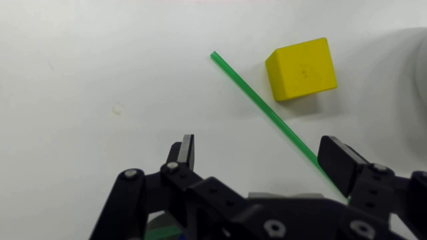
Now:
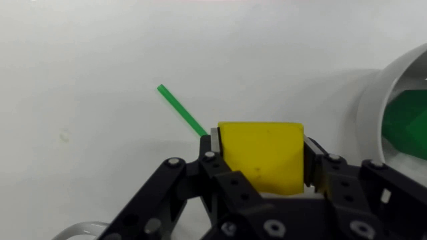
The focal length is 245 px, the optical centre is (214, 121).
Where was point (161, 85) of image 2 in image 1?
[214, 52]
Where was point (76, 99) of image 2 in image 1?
[129, 71]
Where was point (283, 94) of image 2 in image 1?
[336, 56]
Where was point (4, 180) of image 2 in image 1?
[54, 157]
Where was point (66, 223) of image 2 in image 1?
hidden
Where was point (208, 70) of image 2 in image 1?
[261, 36]
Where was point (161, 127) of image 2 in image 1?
[214, 95]
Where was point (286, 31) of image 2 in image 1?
out of view
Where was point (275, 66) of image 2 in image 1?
[327, 29]
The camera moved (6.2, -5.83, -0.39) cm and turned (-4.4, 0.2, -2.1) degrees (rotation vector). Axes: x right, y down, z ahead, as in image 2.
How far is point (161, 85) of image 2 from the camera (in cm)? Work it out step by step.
In image 1: (214, 52)
Lens distortion: small
Without the rotation = (214, 52) rotated by (4.4, -0.2, 2.1) degrees = (216, 31)
Shift in x = 216 - 161 = 55 px
Pixels from centre = 216 - 214 = 2 px
Depth = (focal length * move right - pixels from centre * move ahead) / shift = (245 * 6.2 - 2 * (-0.39)) / 55 = (1519 - (-0.78)) / 55 = 1519.78 / 55 = 27.6 cm
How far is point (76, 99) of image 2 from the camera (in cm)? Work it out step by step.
In image 1: (129, 71)
Lens distortion: small
Without the rotation = (129, 71) rotated by (4.4, -0.2, 2.1) degrees = (129, 48)
Shift in x = 129 - 76 = 53 px
Pixels from centre = 129 - 214 = -85 px
Depth = (focal length * move right - pixels from centre * move ahead) / shift = (245 * 6.2 - (-85) * (-0.39)) / 53 = (1519 - 33.15) / 53 = 1485.85 / 53 = 28.0 cm
